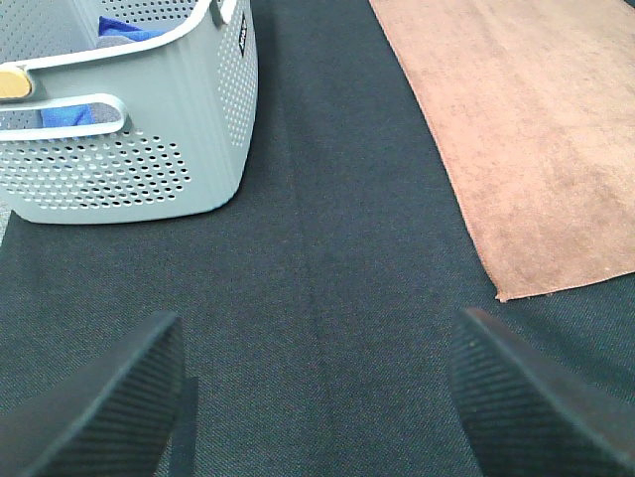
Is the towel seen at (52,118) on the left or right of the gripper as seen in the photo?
left

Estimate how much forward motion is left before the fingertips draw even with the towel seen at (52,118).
36.9 centimetres

